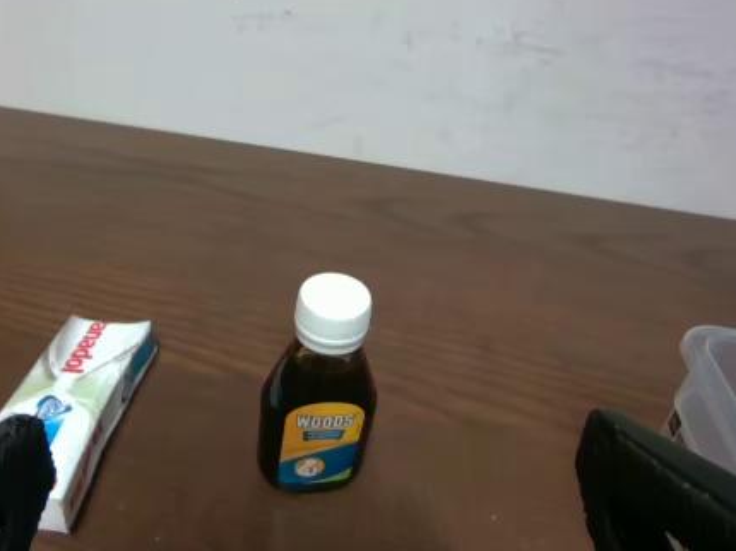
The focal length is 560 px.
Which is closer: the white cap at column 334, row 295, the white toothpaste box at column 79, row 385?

The white cap.

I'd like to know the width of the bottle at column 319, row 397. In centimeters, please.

5 centimeters.

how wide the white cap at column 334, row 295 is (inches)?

1 inch.

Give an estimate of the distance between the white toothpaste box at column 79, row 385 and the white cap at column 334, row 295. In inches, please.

6 inches.

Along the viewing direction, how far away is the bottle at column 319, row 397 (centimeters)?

23 centimeters.

